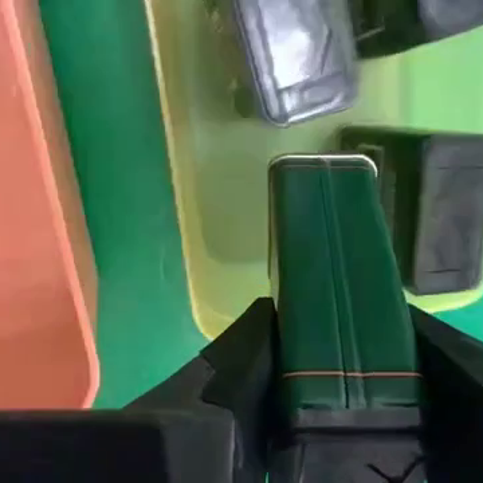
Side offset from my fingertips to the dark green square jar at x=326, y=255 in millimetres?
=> 4mm left
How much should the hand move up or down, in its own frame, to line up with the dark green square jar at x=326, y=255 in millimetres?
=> 20mm up
